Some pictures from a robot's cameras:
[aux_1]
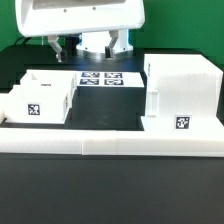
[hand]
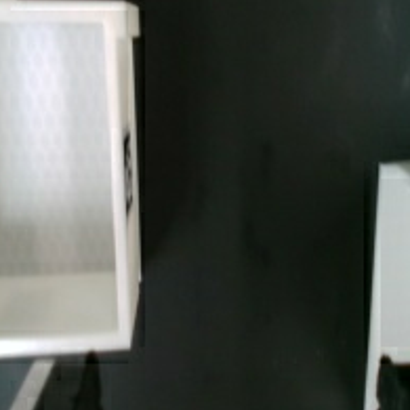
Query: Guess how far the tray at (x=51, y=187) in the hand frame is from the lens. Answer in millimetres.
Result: 181 mm.
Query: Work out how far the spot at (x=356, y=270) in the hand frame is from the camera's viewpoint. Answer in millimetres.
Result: 204 mm.
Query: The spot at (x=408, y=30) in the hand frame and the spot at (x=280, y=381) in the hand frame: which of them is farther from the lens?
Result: The spot at (x=280, y=381) in the hand frame.
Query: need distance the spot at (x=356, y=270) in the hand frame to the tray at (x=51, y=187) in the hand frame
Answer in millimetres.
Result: 180 mm.
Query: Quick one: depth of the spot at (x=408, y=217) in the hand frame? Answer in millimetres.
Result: 201 mm.
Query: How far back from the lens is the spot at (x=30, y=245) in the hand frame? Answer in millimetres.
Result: 185 mm.
